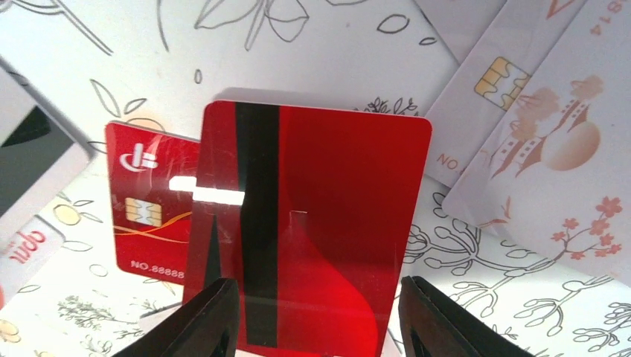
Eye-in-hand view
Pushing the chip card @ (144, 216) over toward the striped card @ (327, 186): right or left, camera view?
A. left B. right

B

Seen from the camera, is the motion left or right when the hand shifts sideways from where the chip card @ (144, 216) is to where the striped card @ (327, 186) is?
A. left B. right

B

